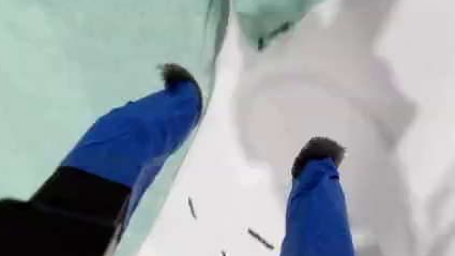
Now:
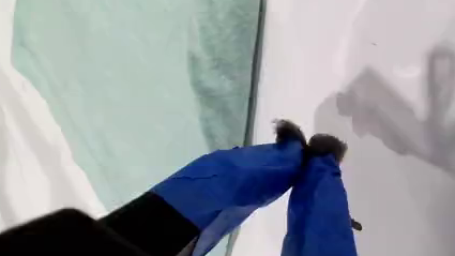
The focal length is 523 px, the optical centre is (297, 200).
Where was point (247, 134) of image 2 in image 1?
hidden
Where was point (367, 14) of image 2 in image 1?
[311, 114]
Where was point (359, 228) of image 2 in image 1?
hidden
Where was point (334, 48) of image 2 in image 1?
[285, 130]
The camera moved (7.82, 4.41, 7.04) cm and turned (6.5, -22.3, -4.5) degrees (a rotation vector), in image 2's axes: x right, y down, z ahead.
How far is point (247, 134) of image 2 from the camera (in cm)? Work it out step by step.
In image 1: hidden, so can't triangulate
Depth by eye ≈ 20.3 cm
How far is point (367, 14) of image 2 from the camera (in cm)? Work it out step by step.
In image 1: (311, 114)
Lens distortion: small
With the camera's turn undone = (311, 114) rotated by (-6.5, 22.3, 4.5) degrees = (532, 180)
Disparity in y = 180 - 14 = 166 px
Pixels from centre = 180 - 200 = -20 px
Depth = (focal length × move down - pixels from centre × move ahead) / disparity = (523 × 4.41 - (-20) × 7.04) / 166 = (2306.43 - (-140.8)) / 166 = 2447.23 / 166 = 14.7 cm
